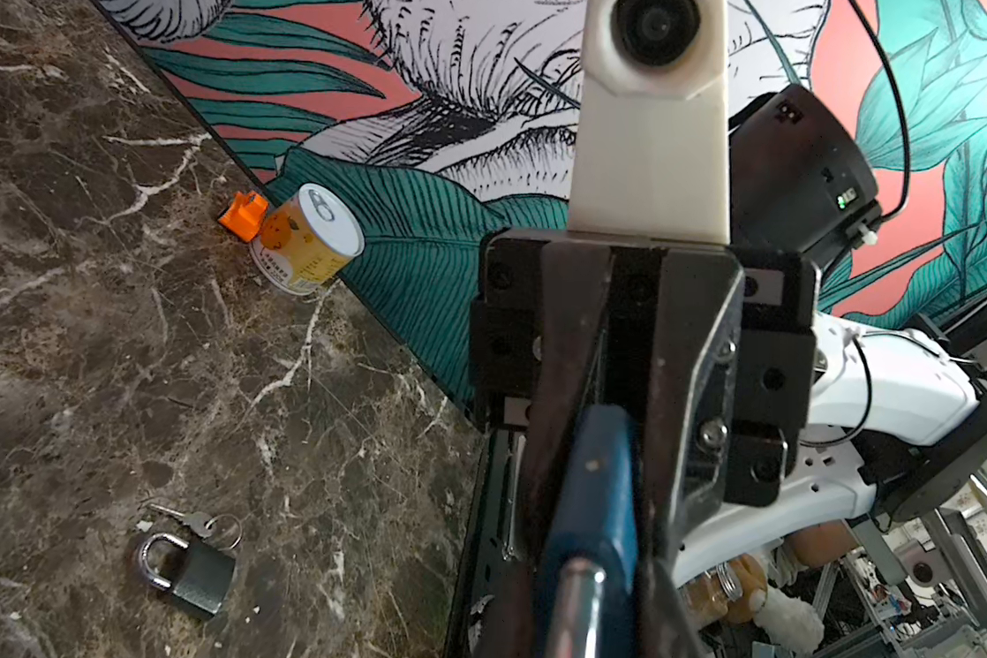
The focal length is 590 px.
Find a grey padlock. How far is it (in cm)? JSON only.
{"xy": [197, 589], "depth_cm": 32.1}
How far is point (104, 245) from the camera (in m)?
0.404
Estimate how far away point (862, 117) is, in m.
0.669
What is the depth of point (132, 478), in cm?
33.5
